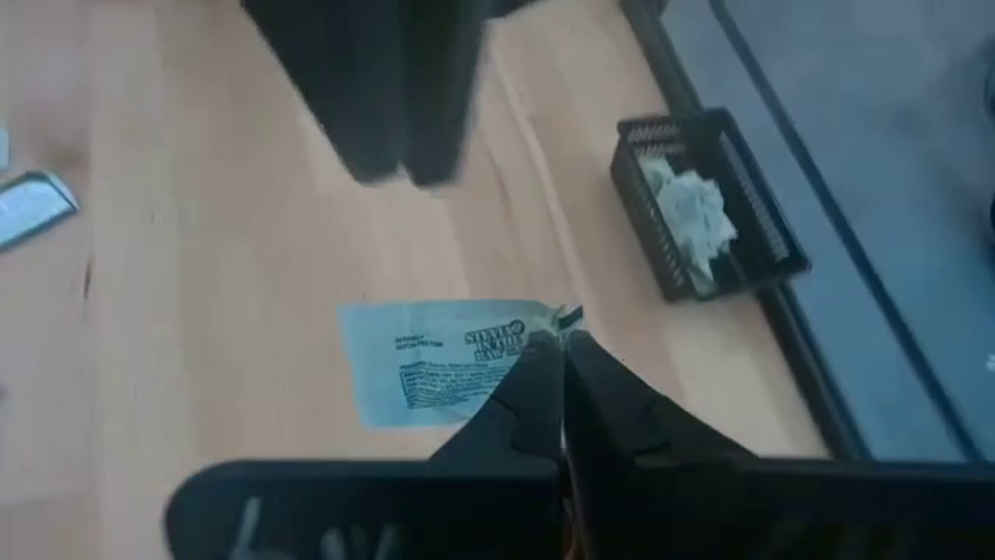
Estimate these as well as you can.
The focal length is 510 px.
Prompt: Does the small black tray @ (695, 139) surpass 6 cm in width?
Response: yep

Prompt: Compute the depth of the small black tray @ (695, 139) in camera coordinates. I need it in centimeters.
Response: 43.9

